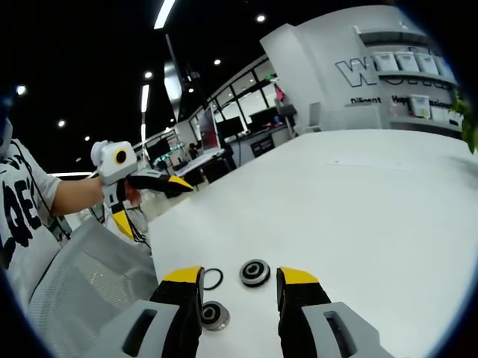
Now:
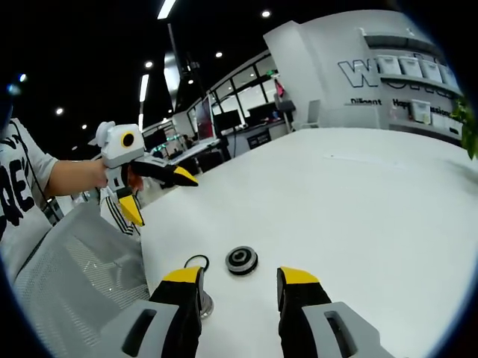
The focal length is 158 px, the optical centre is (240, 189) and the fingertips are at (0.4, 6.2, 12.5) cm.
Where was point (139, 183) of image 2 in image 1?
[137, 196]
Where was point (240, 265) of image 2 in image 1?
[253, 278]
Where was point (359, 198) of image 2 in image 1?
[364, 204]
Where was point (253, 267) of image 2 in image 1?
[265, 279]
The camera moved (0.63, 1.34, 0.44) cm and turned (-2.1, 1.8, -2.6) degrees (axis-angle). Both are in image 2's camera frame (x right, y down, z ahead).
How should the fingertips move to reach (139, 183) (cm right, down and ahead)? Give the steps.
Same point in image 1: (137, 196)
Lens distortion: too large to triangulate
Depth ≈ 27.0 cm
Right of the camera ≈ -20.3 cm
Down from the camera ≈ -1.3 cm
Offset = (right, down, depth) - fingertips = (-20.3, -1.3, 27.0) - (0.4, 6.2, 12.5) = (-20.7, -7.5, 14.5) cm
If I closed now, would that point be between the fingertips? no
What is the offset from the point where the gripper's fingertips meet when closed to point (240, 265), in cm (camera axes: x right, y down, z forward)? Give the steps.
Same point in image 1: (253, 278)
Lens distortion: too large to triangulate
Depth ≈ 18.0 cm
Right of the camera ≈ -0.1 cm
Down from the camera ≈ 9.5 cm
Offset = (right, down, depth) - fingertips = (-0.1, 9.5, 18.0) - (0.4, 6.2, 12.5) = (-0.5, 3.3, 5.5) cm
If I closed now, would that point be between the fingertips? no
